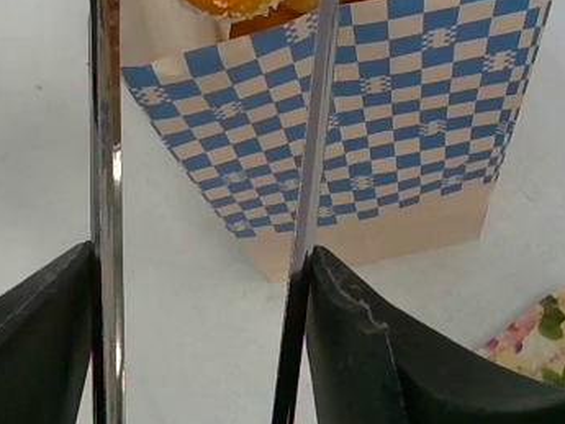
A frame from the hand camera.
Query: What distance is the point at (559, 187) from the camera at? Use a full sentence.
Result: The depth of the point at (559, 187) is 45.6 centimeters.
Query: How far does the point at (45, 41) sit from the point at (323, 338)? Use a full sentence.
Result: Between the point at (323, 338) and the point at (45, 41), the distance is 56.6 centimeters.
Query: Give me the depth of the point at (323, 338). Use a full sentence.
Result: Seen from the camera, the point at (323, 338) lies at a depth of 12.2 centimeters.
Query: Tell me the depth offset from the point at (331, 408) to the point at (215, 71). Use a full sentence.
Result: The camera's distance to the point at (215, 71) is greater than its distance to the point at (331, 408) by 10.7 centimeters.
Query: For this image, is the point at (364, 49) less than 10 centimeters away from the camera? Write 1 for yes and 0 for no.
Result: 0
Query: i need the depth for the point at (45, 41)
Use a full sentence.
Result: In camera coordinates, the point at (45, 41) has a depth of 59.9 centimeters.
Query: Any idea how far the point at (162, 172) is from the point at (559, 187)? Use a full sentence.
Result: The point at (162, 172) and the point at (559, 187) are 29.6 centimeters apart.
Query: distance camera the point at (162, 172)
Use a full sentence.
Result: Relative to the camera, the point at (162, 172) sits at a depth of 52.2 centimeters.
